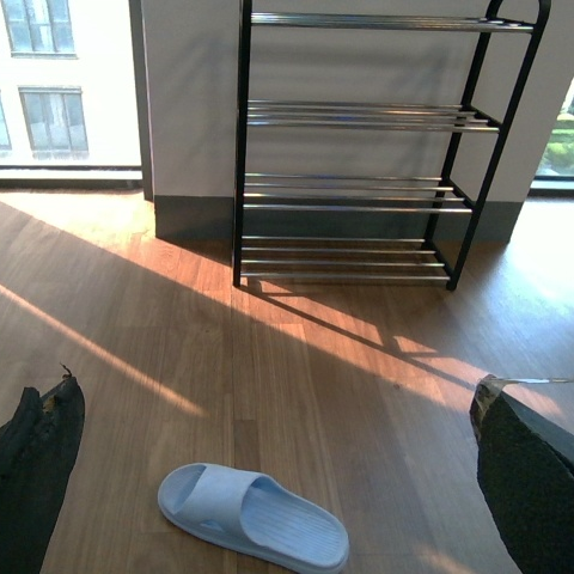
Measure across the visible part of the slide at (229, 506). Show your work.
Actual size ≈ 24.4 cm
Opposite edges: (161, 483), (349, 546)
Apparent size = √((349 - 161)² + (546 - 483)²) = 198 px
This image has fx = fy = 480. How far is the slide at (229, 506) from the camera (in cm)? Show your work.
Distance from the camera = focal length · actual size / apparent size = 480 · 24.4 / 198 = 59.2 cm
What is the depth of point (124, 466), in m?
0.66
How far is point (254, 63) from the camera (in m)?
1.07
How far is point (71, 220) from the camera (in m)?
1.32
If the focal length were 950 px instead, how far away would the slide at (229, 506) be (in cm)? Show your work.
Distance from the camera = focal length · actual size / apparent size = 950 · 24.4 / 198 = 117.1 cm
